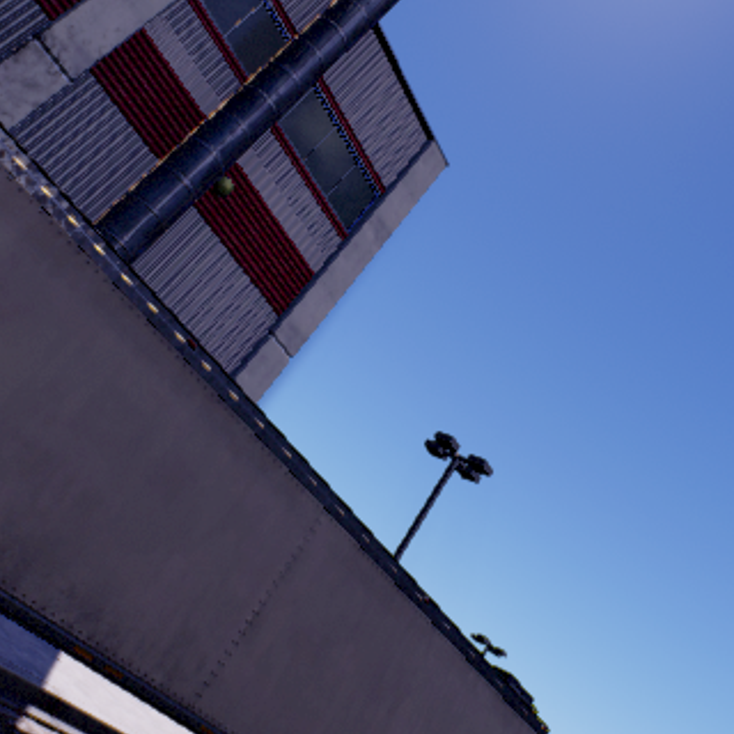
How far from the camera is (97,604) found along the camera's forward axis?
739cm

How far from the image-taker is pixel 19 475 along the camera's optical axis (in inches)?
261

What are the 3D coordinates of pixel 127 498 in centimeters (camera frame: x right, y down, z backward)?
(-231, 120, -738)

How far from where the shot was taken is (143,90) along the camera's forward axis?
563 inches

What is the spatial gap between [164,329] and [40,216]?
157 centimetres

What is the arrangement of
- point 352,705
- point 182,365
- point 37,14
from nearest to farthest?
point 182,365, point 352,705, point 37,14

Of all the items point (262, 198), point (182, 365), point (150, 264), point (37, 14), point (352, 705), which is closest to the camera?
point (182, 365)

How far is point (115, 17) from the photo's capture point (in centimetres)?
1338

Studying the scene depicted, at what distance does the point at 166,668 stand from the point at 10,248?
4562 mm

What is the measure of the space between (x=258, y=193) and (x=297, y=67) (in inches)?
128

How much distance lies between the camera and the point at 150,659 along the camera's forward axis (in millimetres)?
7918

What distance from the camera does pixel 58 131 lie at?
13374mm

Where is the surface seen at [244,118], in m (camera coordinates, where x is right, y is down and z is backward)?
(-2.40, -4.93, -13.91)

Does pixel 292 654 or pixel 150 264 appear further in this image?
pixel 150 264

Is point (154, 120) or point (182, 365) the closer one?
point (182, 365)

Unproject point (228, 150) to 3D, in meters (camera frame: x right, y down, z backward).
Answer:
(-2.68, -4.25, -13.79)

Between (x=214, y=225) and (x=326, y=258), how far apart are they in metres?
3.45

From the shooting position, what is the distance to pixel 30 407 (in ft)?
21.6

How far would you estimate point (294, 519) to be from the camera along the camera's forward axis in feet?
29.2

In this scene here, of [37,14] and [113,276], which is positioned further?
[37,14]

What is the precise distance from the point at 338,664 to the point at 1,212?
6800mm

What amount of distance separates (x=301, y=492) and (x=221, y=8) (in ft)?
37.5

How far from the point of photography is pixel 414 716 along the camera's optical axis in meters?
11.1
